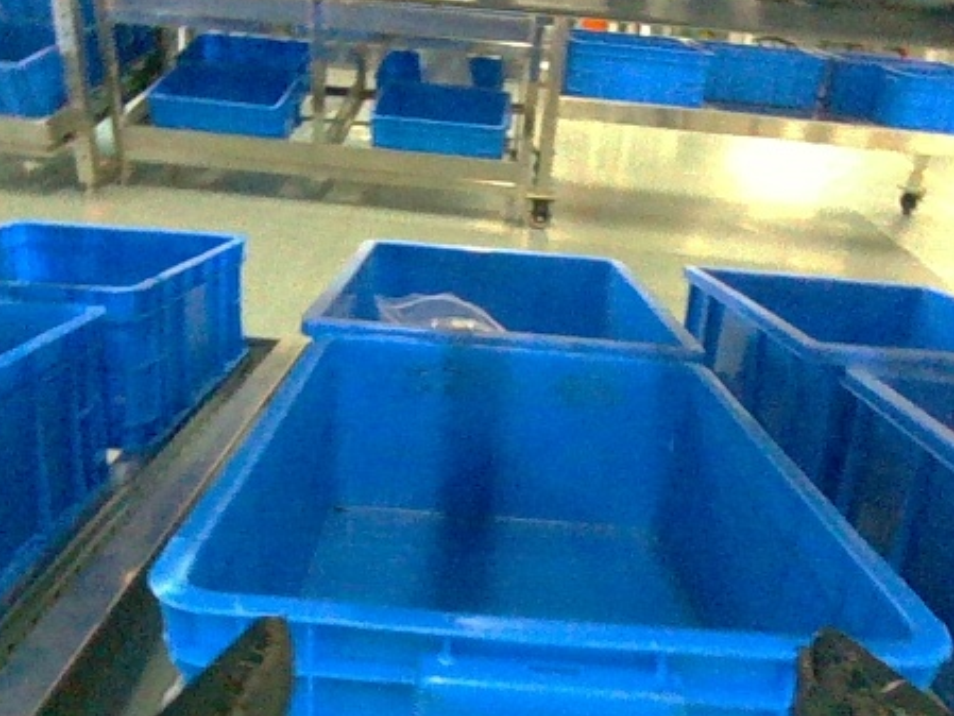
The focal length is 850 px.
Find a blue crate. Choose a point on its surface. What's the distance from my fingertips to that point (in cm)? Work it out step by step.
Where the fingertips would meet: pixel (534, 656), depth ≈ 10.1 cm
Blue crate: pixel (540, 551), depth ≈ 71.7 cm
Forward = object depth - fingertip depth = 71.7 - 10.1 = 61.6 cm
Right of the fingertips ≈ 6.0 cm
Down from the fingertips ≈ 5.1 cm
Total distance = √(forward² + right² + down²) = √(61.6² + 6.0² + 5.1²) = 62.1 cm
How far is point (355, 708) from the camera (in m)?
0.334
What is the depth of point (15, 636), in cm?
58.2
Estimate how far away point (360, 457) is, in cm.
73.9
